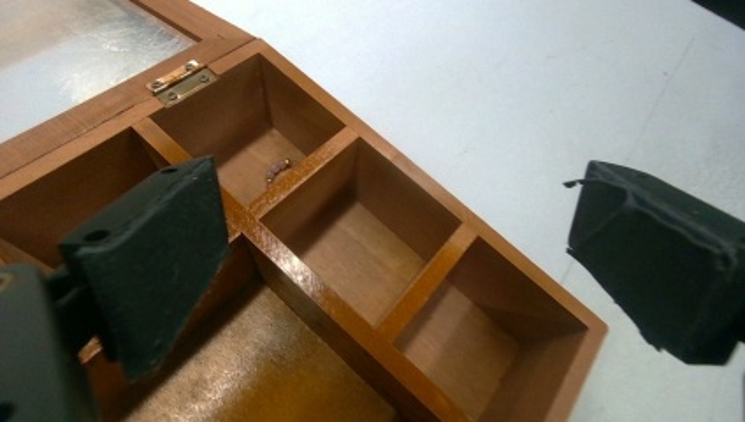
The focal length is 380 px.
[request] Roughly where is the hinge relative to the camera, in inches? Use x right, y up, z backward for the axes and give x, y, z.
[reply] [-3.1, 2.3, -6.4]
